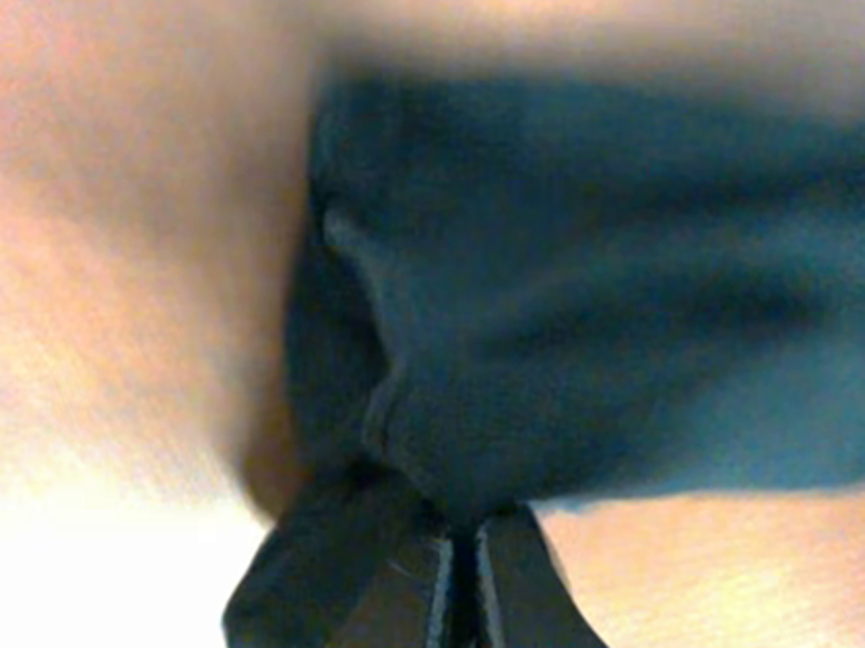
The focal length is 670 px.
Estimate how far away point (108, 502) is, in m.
0.21
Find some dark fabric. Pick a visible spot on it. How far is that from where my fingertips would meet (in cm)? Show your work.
Where the fingertips would meet: pixel (446, 524), depth ≈ 9.5 cm
Dark fabric: pixel (651, 296), depth ≈ 29.5 cm
Ahead = object depth - fingertip depth = 29.5 - 9.5 = 20.0 cm
Right of the fingertips ≈ 8.8 cm
Down from the fingertips ≈ -3.0 cm
Straight-line distance = sqrt(ahead^2 + right^2 + down^2) = sqrt(20.0^2 + 8.8^2 + (-3.0)^2) = 22.1 cm
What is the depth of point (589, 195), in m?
0.29
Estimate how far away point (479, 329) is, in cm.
26.3
